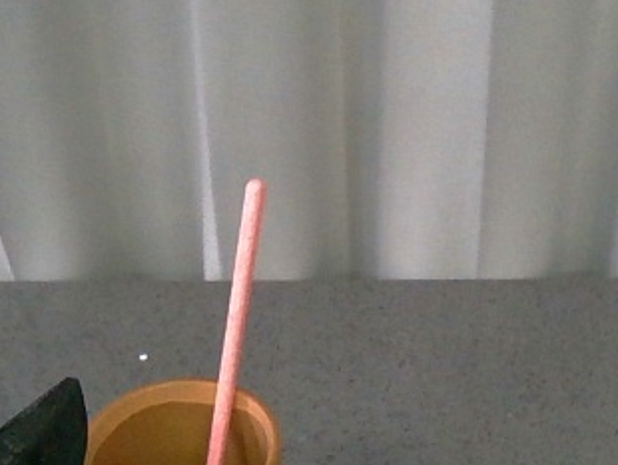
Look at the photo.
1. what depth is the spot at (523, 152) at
about 59.0 centimetres
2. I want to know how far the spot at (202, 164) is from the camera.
about 60.6 centimetres
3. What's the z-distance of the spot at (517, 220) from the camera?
about 62.0 centimetres
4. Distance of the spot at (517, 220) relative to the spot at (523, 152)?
about 5.8 centimetres
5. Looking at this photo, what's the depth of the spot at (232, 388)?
about 33.1 centimetres
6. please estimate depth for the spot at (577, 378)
about 53.6 centimetres
